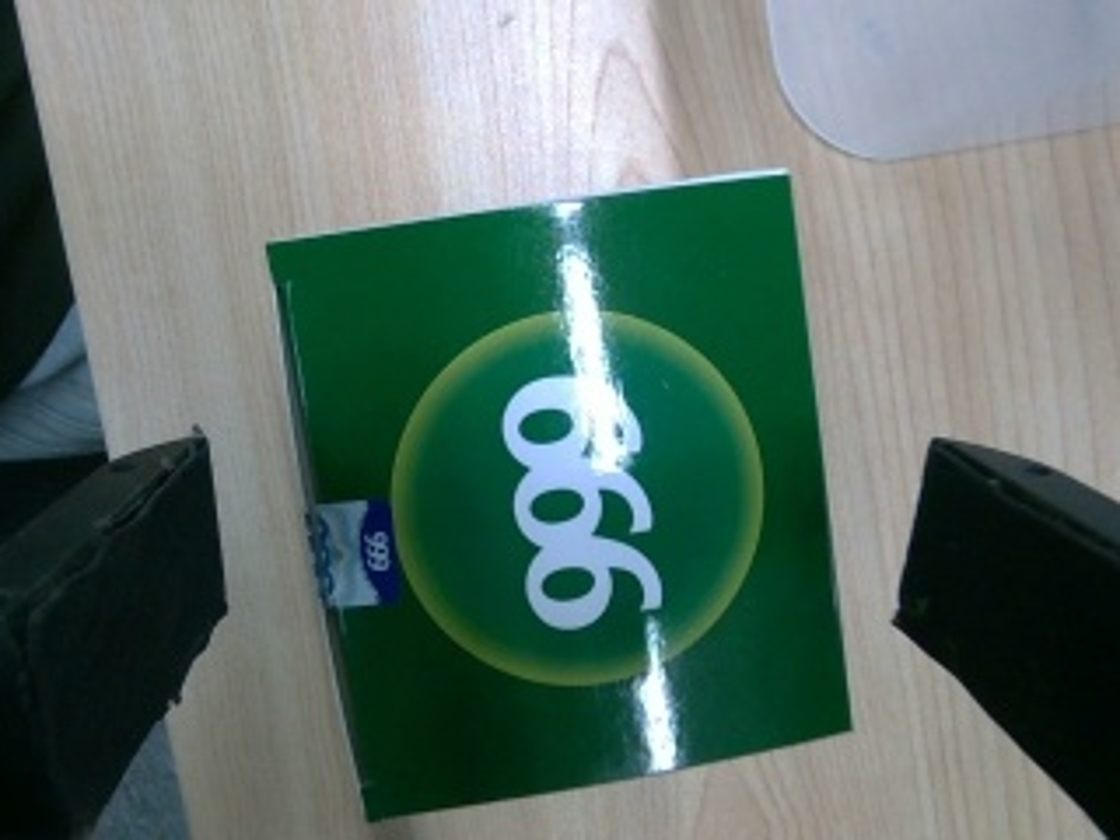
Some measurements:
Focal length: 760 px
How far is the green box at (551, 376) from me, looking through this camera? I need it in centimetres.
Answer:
10.8 centimetres
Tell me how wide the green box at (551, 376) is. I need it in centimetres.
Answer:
7.4 centimetres
